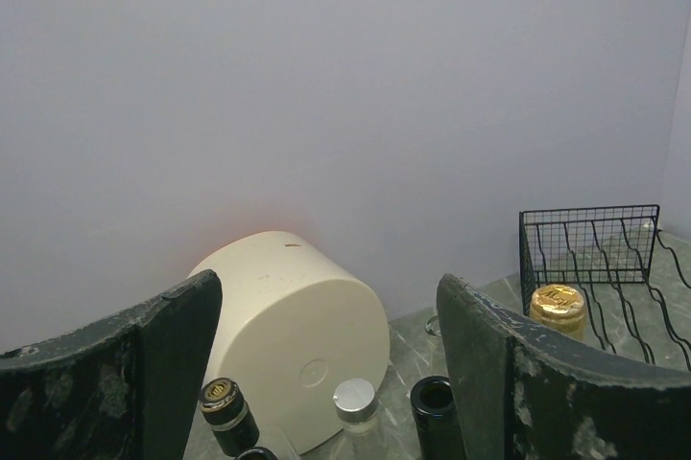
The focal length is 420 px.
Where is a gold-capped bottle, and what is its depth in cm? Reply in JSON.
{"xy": [559, 304], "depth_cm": 23.0}
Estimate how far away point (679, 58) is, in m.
0.715
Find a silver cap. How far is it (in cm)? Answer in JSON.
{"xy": [355, 395], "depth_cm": 31.6}
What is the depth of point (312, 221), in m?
0.630
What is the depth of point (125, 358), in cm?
8.3
